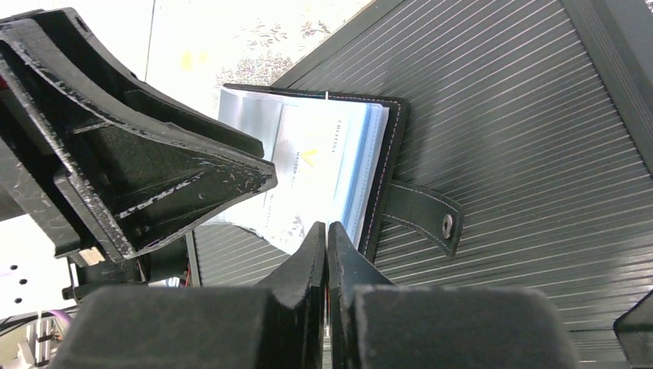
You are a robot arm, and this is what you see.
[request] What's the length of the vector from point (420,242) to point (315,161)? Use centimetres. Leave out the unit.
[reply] 7.4
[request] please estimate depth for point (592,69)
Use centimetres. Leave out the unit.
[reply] 12.3
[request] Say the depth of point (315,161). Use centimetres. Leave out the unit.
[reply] 19.2
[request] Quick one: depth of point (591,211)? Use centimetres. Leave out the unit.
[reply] 12.2
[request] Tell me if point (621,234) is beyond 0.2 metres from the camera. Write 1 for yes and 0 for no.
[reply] 0
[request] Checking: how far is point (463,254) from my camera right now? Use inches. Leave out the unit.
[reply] 5.9
